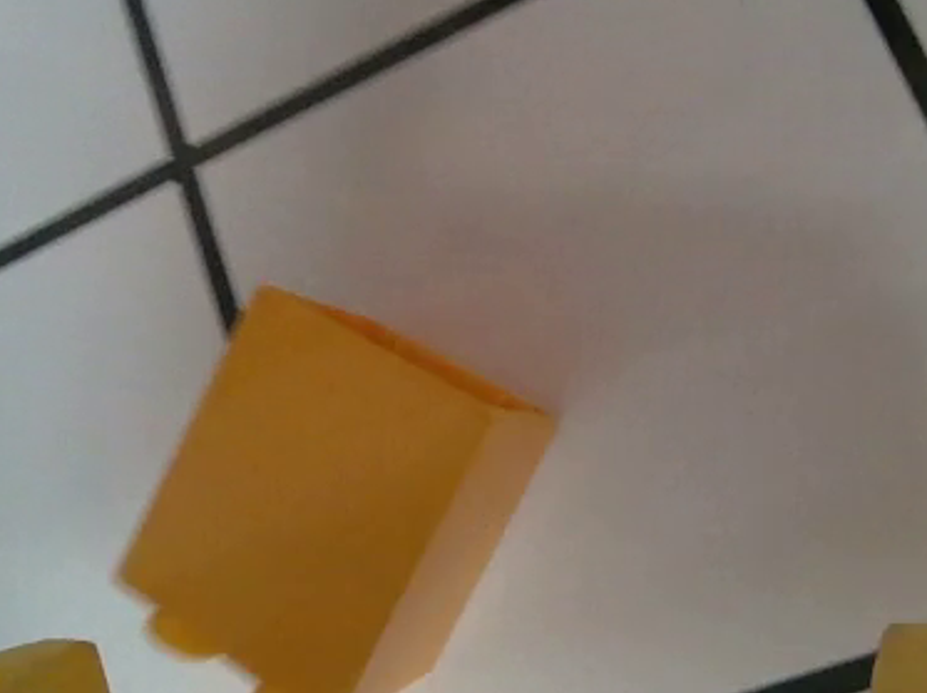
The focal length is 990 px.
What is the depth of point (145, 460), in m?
0.15
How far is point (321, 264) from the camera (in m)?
0.14
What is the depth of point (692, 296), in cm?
12.7
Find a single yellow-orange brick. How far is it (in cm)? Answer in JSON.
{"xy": [336, 515], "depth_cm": 10.5}
